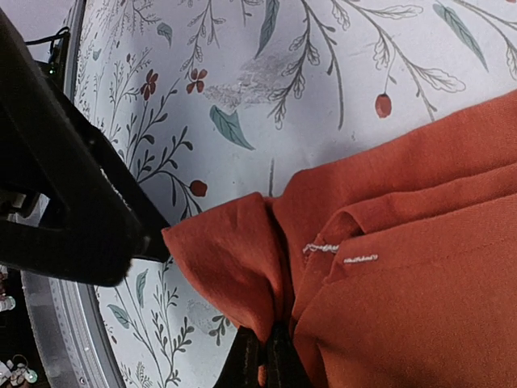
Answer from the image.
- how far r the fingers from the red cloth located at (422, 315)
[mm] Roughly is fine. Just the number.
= 57
